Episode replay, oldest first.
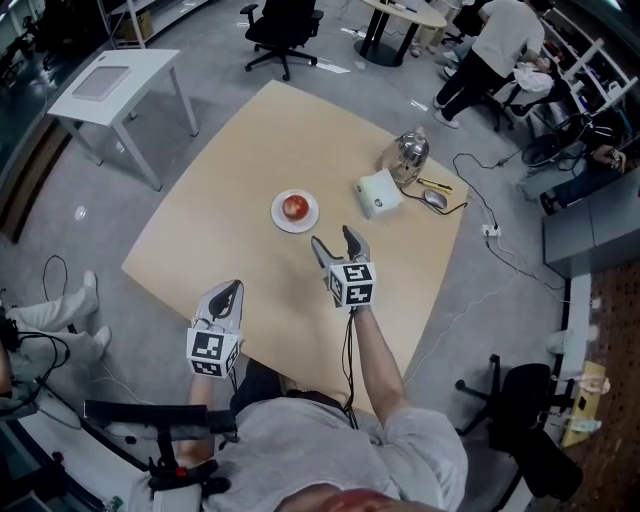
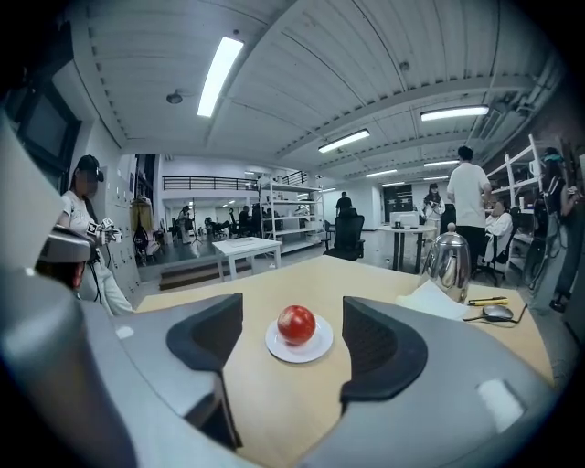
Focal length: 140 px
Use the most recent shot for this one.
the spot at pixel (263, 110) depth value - 1.89 metres.
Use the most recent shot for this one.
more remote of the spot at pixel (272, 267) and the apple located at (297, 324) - The spot at pixel (272, 267).
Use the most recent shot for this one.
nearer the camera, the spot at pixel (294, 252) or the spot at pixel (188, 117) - The spot at pixel (188, 117).
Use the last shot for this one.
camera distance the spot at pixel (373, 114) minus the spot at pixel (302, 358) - 1.51 metres.
